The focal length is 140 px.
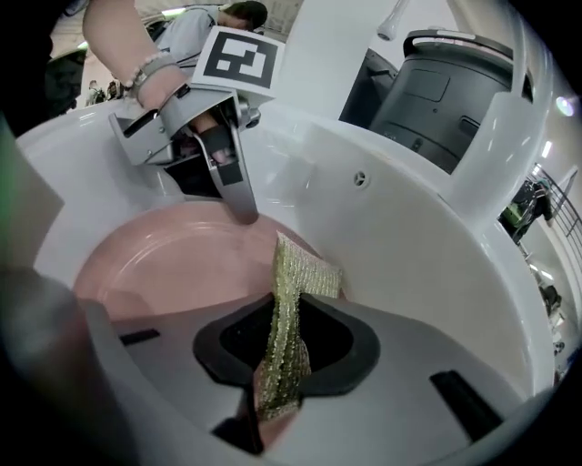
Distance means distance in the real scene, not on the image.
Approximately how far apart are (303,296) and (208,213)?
12.9cm

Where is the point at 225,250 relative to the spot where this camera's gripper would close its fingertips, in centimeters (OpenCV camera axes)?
(-6.4, -2.7, 3.5)

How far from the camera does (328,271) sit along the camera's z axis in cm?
13.5

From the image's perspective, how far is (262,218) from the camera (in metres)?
0.16

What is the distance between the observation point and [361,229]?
0.13 metres

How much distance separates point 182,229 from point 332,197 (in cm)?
18.9

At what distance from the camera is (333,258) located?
15.7cm

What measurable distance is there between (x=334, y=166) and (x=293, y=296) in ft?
0.60

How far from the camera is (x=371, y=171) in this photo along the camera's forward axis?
0.436 ft

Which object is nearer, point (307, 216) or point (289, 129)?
point (307, 216)

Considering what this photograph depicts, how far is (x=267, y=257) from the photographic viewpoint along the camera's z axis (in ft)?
0.52

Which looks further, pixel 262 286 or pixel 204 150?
pixel 262 286

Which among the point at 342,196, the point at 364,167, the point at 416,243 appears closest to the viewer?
the point at 416,243

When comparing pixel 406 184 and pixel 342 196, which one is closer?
pixel 406 184

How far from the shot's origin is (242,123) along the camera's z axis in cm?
9.0

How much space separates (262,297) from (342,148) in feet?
0.69

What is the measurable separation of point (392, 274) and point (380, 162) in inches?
4.48

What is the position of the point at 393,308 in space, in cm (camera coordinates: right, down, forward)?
(8.3, 6.6, 8.5)

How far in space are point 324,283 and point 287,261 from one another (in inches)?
1.79

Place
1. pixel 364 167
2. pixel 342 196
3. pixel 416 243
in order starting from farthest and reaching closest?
pixel 342 196, pixel 364 167, pixel 416 243

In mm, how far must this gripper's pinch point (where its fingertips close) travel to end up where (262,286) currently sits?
40

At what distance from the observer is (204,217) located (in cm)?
13.8

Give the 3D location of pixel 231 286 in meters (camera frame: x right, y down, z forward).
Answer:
(-0.060, 0.060, 0.126)

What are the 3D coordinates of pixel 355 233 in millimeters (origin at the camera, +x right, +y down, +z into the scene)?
(70, 7, 139)

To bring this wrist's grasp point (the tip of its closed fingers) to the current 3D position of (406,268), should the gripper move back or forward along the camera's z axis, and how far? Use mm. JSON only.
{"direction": "back", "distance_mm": 21}

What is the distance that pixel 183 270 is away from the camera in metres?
0.11

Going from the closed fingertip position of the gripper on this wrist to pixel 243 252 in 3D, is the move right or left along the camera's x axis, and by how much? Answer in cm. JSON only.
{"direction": "left", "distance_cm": 4.7}
